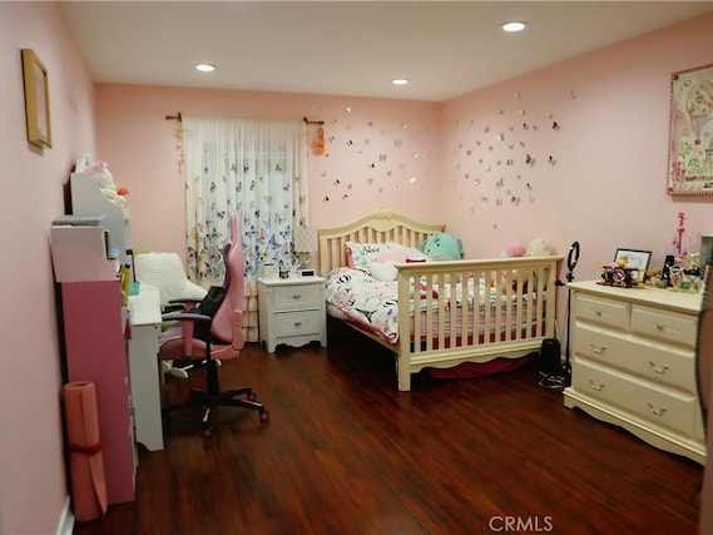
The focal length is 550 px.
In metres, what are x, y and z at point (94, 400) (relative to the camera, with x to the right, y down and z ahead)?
(-1.06, 0.54, 2.25)

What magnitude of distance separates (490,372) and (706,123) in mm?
2120

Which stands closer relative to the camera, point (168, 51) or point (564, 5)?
point (564, 5)

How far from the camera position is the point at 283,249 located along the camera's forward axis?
207 inches

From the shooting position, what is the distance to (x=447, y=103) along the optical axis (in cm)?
563

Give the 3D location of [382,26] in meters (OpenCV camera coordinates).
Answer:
(0.16, -1.42, 3.23)

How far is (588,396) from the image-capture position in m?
3.23

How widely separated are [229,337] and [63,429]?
1.09m

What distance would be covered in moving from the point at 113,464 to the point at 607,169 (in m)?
3.44

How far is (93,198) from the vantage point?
279cm

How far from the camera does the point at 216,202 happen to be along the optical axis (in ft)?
16.6

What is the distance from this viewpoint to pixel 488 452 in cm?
277

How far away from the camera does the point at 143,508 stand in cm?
236

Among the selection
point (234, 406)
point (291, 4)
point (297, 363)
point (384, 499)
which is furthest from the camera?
point (297, 363)

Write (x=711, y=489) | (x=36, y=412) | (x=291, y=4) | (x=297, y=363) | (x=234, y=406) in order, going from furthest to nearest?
1. (x=297, y=363)
2. (x=234, y=406)
3. (x=291, y=4)
4. (x=36, y=412)
5. (x=711, y=489)

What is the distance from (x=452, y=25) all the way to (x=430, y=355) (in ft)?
6.95

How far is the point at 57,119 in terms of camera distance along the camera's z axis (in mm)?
2632

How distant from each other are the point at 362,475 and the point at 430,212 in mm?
3681

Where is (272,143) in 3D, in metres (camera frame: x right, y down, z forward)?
(-0.78, -1.16, 5.16)

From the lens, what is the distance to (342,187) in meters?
5.47

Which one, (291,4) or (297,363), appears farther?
(297,363)

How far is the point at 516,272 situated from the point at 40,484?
3.25 meters

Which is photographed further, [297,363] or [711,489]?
[297,363]
